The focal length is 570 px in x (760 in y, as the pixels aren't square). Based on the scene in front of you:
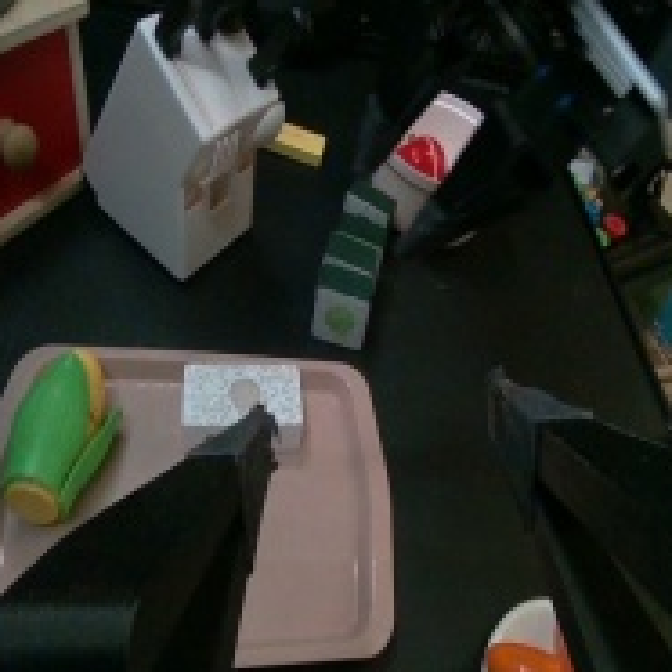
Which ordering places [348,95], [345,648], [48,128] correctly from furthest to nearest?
[348,95] > [48,128] > [345,648]

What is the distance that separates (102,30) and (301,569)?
1.652 feet

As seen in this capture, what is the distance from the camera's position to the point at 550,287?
51.1 centimetres

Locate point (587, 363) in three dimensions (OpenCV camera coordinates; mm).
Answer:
(212, 17, 465)

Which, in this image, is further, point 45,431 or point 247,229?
point 247,229

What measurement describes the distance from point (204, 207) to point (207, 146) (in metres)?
0.055

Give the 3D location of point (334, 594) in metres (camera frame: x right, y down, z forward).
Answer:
(-0.001, 0.112, 0.328)

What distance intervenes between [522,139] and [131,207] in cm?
31.8

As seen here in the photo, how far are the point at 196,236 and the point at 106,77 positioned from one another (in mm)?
234

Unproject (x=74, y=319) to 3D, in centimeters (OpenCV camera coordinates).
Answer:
(-18.4, -0.9, 41.1)

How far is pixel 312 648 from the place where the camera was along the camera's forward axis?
0.992ft

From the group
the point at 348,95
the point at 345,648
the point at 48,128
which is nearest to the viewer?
the point at 345,648

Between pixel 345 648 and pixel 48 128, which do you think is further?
pixel 48 128

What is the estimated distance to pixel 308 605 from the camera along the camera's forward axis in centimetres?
32.3

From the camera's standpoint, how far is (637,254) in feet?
2.042

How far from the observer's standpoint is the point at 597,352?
47.4 cm

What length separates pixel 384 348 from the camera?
0.441m

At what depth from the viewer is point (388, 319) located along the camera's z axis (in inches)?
18.03

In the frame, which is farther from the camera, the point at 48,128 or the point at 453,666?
the point at 48,128

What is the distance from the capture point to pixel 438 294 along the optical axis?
482 millimetres

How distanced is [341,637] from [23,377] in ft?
0.758

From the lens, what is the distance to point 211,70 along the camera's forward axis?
381 millimetres

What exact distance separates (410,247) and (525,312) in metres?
0.259
